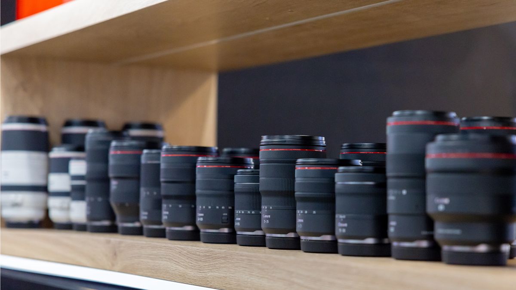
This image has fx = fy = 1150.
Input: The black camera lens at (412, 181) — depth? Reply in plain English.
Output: The scene depth at the black camera lens at (412, 181) is 1.26 m.
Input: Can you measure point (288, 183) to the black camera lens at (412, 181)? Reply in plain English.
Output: The actual distance between point (288, 183) and the black camera lens at (412, 181) is close to 0.22 m.
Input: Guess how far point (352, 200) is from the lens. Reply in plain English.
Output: Point (352, 200) has a depth from the camera of 1.32 m.
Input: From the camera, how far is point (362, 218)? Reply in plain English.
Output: Relative to the camera, point (362, 218) sits at a depth of 1.31 m.
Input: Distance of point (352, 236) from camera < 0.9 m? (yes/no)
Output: no
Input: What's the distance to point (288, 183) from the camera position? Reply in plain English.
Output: The camera sees point (288, 183) at a depth of 1.44 m.
